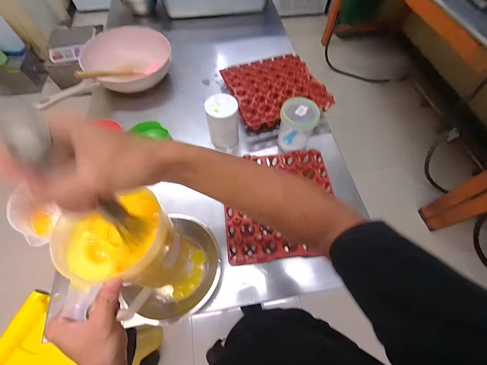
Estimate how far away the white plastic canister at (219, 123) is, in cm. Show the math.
Edges: (218, 93), (230, 152)
Real span ≈ 17.9 cm
Span in pixels = sqrt((230 - 218)^2 + (152 - 93)^2) = 60 px
Focal length ≈ 230 px
Distance = focal length * real span / span in pixels = 230 * 17.9 / 60 = 68.6 cm
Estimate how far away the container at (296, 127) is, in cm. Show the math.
Edges: (299, 96), (299, 150)
Real span ≈ 15.5 cm
Span in pixels = 150 - 96 = 54 px
Distance = focal length * real span / span in pixels = 230 * 15.5 / 54 = 66.0 cm
